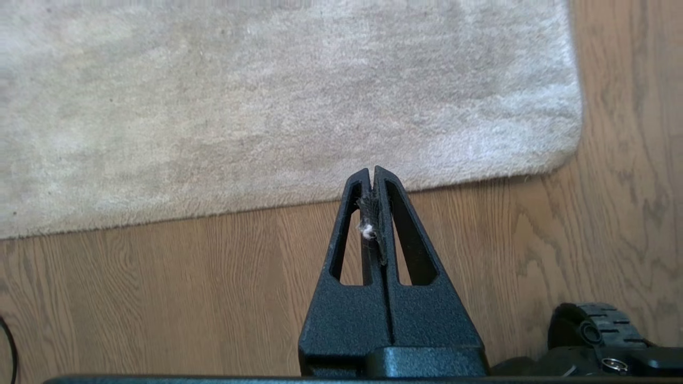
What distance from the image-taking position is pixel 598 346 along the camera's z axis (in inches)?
15.40

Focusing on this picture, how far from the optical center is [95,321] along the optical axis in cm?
60.3

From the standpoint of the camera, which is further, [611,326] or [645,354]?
[611,326]

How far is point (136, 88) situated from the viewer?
0.565 metres

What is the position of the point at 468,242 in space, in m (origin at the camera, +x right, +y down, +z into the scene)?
(0.206, 0.069, 0.561)

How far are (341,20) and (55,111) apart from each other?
1.658 feet

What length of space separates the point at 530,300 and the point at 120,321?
70.4cm

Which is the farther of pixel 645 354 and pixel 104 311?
pixel 104 311

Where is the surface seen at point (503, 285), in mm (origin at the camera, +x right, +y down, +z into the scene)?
(265, 139, 562)

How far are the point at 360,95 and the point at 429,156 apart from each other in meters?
0.146

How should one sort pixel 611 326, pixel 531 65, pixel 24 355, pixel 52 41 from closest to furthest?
pixel 611 326 < pixel 531 65 < pixel 52 41 < pixel 24 355

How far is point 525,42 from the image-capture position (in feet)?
1.726

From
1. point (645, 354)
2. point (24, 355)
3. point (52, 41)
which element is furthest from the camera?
point (24, 355)

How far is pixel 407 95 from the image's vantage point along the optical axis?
54.2 cm

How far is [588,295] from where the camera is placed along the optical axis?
21.84 inches

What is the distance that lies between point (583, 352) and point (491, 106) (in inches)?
13.79

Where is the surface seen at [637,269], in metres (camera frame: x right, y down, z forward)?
(0.476, 0.110, 0.547)

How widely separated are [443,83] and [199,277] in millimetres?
516

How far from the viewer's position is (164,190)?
1.883ft

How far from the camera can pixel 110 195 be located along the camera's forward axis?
58.0 centimetres

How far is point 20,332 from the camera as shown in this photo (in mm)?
609

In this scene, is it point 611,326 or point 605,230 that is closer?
point 611,326

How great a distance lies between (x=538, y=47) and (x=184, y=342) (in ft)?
2.491
